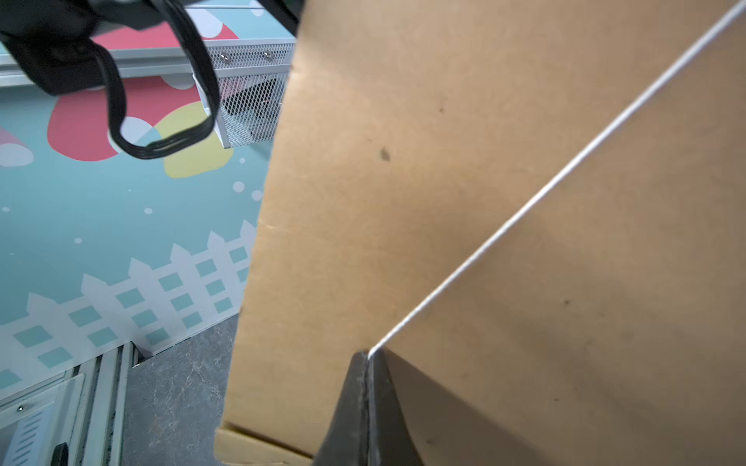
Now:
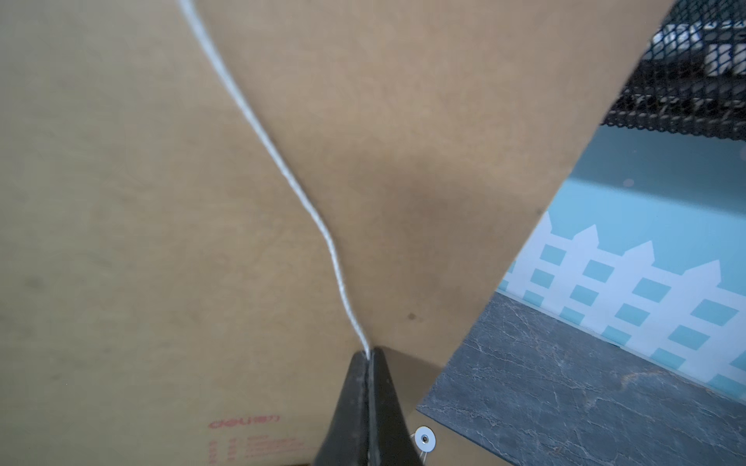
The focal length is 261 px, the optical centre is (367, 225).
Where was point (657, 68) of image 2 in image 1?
out of view
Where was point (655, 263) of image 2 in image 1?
out of view
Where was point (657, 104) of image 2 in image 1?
out of view
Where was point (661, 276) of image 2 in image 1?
out of view
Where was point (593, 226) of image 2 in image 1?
out of view
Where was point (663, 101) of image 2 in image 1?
out of view
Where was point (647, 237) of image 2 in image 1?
out of view
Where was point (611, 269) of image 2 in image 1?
out of view
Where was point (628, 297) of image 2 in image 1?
out of view
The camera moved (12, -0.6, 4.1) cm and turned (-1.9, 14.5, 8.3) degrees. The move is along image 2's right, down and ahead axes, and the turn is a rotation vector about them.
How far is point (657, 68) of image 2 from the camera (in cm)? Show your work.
Match in image 1: out of view, so can't triangulate
Estimated depth ~ 18.0 cm
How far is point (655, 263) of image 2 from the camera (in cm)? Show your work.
Match in image 1: out of view, so can't triangulate
Estimated depth ~ 35.6 cm
